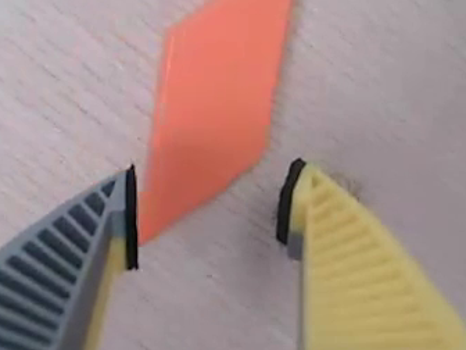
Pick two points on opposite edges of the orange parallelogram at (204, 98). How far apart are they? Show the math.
Physical size ~ 2.5 cm
Opposite edges: (158, 86), (270, 116)
Size in the image = sqrt((270 - 158)**2 + (116 - 86)**2) = 116 px
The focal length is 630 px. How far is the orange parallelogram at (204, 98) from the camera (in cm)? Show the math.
Distance = focal length * physical size / size in the image = 630 * 2.5 / 116 = 13.6 cm
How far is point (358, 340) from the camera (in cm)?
8.4
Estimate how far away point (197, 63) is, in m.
0.13
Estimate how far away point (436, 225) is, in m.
0.15
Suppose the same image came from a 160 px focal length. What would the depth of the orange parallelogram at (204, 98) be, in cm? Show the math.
Distance = focal length * physical size / size in the image = 160 * 2.5 / 116 = 3.4 cm
